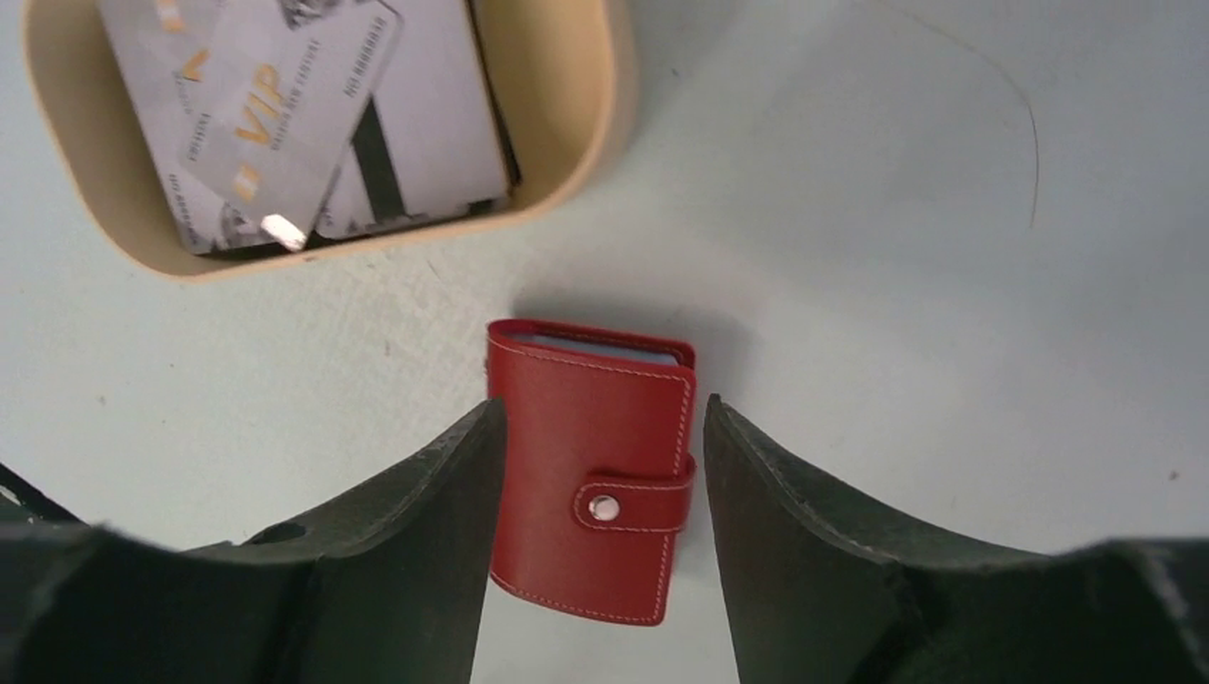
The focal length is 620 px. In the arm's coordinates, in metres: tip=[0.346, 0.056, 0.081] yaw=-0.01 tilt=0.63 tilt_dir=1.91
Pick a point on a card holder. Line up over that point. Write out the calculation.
Card holder: pixel (598, 405)
Where the gripper would land: (650, 336)
Error right in the image: about -0.014 m
Error up in the image: about -0.019 m
Image right, in the arm's axes = (cos(yaw), sin(yaw)) = (cos(-0.01), sin(-0.01)) = (1.000, -0.010)
Image up, in the arm's axes = (-sin(yaw), cos(yaw)) = (0.010, 1.000)
Move = error right * image right + error up * image up = -0.014 * (1.000, -0.010) + (-0.019) * (0.010, 1.000) = (-0.014, -0.019) m
Goal = tip + move = (0.346, 0.056) + (-0.014, -0.019) = (0.332, 0.037) m
Distance to move = sqrt((-0.014)^2 + (-0.019)^2) = 0.024 m
Lined up before the move (within 0.02 m)? 0.024 >= 0.02, so no
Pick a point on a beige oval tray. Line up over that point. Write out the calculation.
Beige oval tray: pixel (556, 42)
Where the gripper would land: (650, 336)
Error right in the image: about -0.030 m
Error up in the image: about 0.092 m
Image right, in the arm's axes = (cos(yaw), sin(yaw)) = (cos(-0.01), sin(-0.01)) = (1.000, -0.010)
Image up, in the arm's axes = (-sin(yaw), cos(yaw)) = (0.010, 1.000)
Move = error right * image right + error up * image up = -0.030 * (1.000, -0.010) + 0.092 * (0.010, 1.000) = (-0.029, 0.092) m
Goal = tip + move = (0.346, 0.056) + (-0.029, 0.092) = (0.317, 0.148) m
Distance to move = sqrt((-0.029)^2 + 0.092^2) = 0.096 m
Lined up before the move (within 0.02 m)? 0.096 >= 0.02, so no
